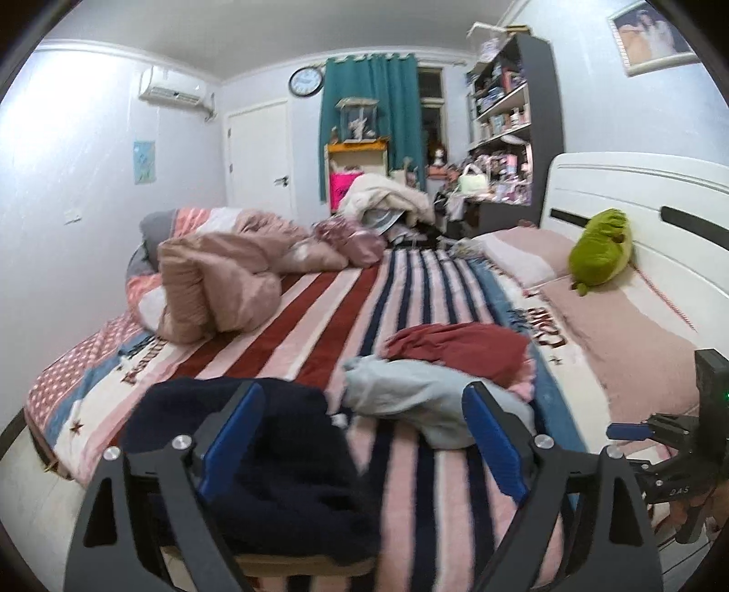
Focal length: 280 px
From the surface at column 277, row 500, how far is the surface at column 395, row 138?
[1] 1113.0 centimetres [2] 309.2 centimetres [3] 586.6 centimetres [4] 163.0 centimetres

2

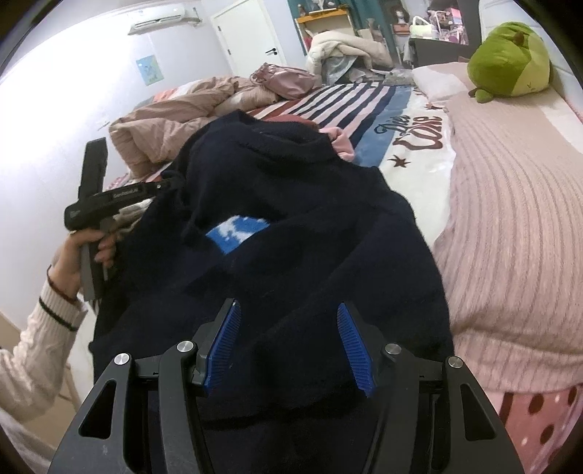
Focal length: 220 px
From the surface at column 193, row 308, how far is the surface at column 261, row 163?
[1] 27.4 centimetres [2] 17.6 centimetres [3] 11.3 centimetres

2

